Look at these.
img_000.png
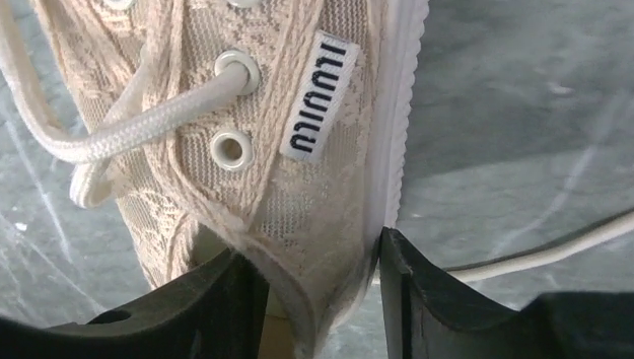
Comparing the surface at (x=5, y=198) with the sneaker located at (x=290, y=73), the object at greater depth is the surface at (x=5, y=198).
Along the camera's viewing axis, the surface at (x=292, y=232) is 4 inches out.
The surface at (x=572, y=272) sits 7 inches from the camera.
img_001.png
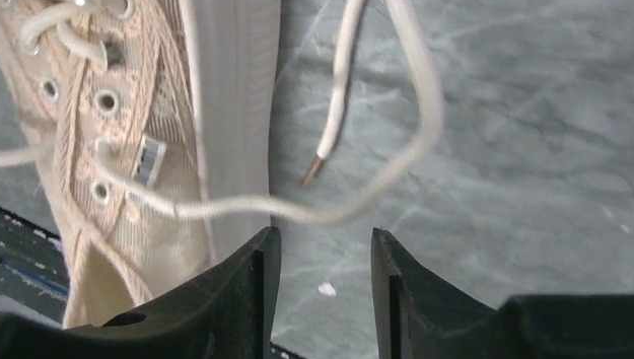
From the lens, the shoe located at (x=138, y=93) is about 5 inches away.
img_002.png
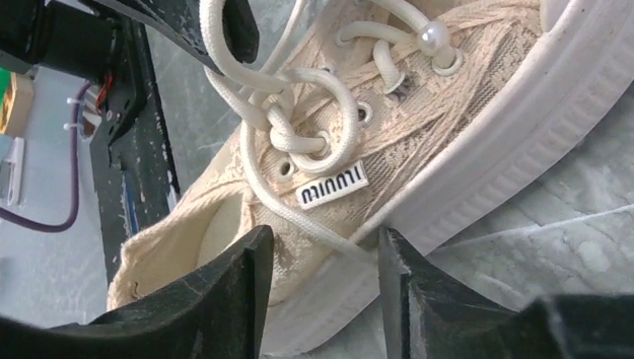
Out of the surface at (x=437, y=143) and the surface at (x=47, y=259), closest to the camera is the surface at (x=437, y=143).
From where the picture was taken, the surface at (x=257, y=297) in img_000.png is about 5 inches away.
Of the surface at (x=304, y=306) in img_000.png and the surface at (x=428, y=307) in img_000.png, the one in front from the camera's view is the surface at (x=428, y=307) in img_000.png.
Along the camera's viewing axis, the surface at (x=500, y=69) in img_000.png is 5 inches out.
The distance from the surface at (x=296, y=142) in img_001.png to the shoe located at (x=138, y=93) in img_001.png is 3 inches.
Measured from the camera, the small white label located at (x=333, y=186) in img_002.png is 5 inches away.
